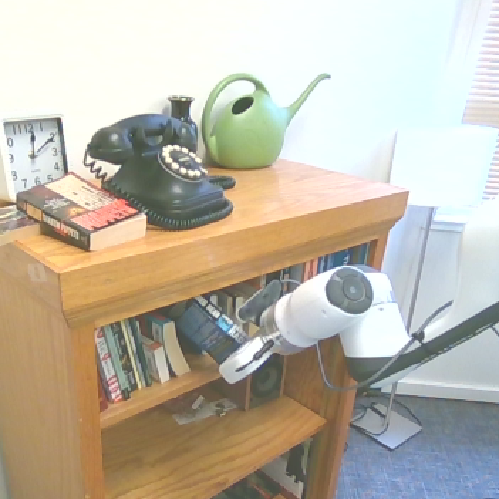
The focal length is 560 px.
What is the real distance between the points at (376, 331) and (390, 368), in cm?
5.6
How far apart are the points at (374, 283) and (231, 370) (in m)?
0.255
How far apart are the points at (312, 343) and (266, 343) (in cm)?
7.0
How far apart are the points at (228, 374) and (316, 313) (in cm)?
19.8
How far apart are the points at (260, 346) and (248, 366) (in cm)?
4.0
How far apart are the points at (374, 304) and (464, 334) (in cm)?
13.7
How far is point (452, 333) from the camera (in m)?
0.734
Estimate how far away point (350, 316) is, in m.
0.761
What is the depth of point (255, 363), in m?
0.876
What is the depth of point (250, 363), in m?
0.875
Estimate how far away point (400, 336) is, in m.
0.815
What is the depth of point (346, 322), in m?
0.770
